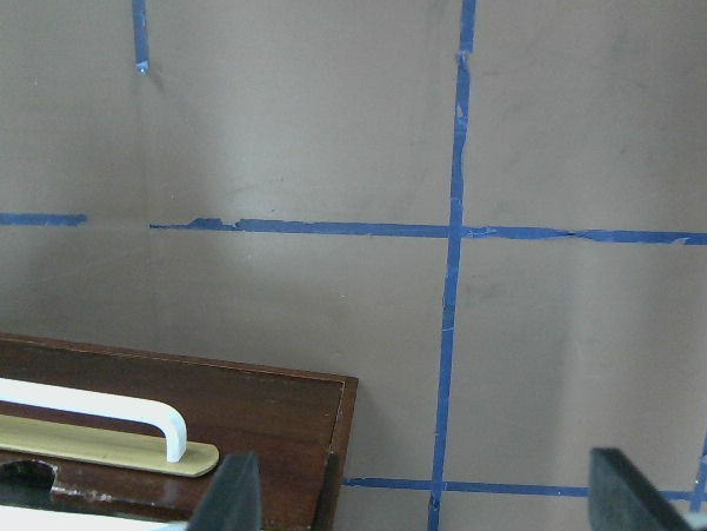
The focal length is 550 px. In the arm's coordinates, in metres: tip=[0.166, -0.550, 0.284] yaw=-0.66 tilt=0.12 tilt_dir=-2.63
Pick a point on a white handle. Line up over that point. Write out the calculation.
White handle: pixel (158, 413)
Going straight down, the gripper lands at: (410, 259)
Error right in the picture: about -0.143 m
Error up in the picture: about -0.054 m
Picture right, in the arm's axes = (cos(yaw), sin(yaw)) = (cos(-0.66), sin(-0.66)) = (0.790, -0.613)
Picture up, in the arm's axes = (-sin(yaw), cos(yaw)) = (0.613, 0.790)
Move = error right * picture right + error up * picture up = -0.143 * (0.790, -0.613) + (-0.054) * (0.613, 0.790) = (-0.146, 0.045) m
New position = tip + move = (0.166, -0.550) + (-0.146, 0.045) = (0.020, -0.505) m
Length of the move = sqrt((-0.146)^2 + 0.045^2) = 0.153 m
Lined up to begin with (within 0.02 m)? 0.153 >= 0.02, so no
